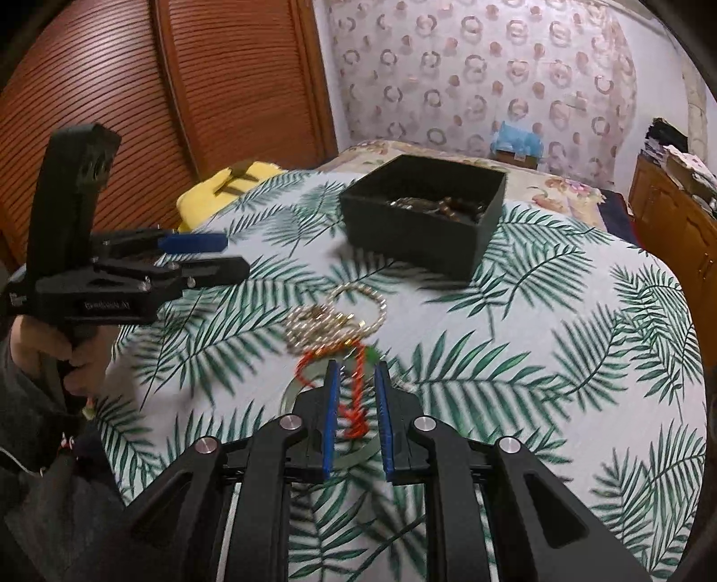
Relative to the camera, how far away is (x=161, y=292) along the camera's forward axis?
0.110 m

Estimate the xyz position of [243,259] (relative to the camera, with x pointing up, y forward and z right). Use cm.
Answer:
(2.6, 15.7, -7.0)

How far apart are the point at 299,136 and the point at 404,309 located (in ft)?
4.150

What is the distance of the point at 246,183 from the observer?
0.686 meters

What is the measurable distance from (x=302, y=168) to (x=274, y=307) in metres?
1.223

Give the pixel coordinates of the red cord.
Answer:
[354,403]

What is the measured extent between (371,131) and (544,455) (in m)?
2.419

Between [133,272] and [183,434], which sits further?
[183,434]

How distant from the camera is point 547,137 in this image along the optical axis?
1340 millimetres

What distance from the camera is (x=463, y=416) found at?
0.145m

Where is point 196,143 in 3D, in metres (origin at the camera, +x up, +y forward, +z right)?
(0.541, 0.710, -0.550)

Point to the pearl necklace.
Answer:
(336, 318)

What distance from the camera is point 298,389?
17.4cm

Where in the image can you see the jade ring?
(291,394)

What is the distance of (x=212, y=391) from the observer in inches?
7.03

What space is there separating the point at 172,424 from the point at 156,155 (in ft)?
2.948

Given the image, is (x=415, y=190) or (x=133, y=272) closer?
(x=133, y=272)

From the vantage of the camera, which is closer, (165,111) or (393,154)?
(165,111)

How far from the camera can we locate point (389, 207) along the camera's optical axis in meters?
0.209

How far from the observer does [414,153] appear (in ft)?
4.104
